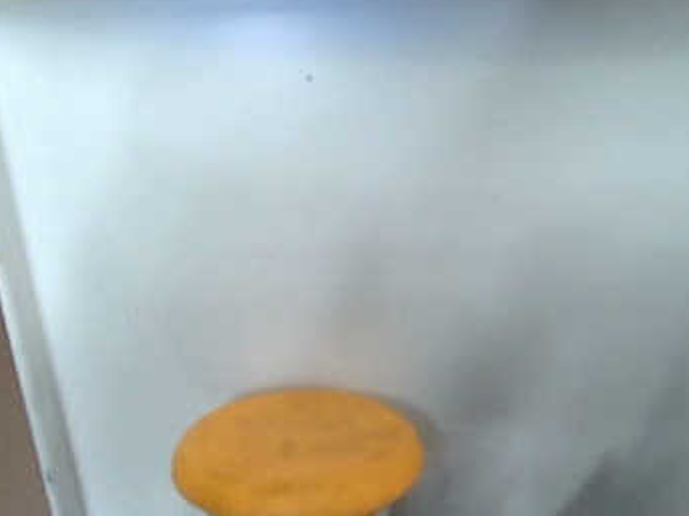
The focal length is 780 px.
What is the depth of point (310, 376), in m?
0.14
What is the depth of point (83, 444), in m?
0.14
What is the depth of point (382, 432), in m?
0.13
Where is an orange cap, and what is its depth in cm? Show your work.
Position in the image: (292, 464)
Endpoints: (173, 466), (422, 466)
Apparent size = 422 − 173 = 249 px
Actual size ≈ 3.9 cm
Depth = focal length × actual size ÷ apparent size = 780 × 3.9 ÷ 249 = 12.2 cm
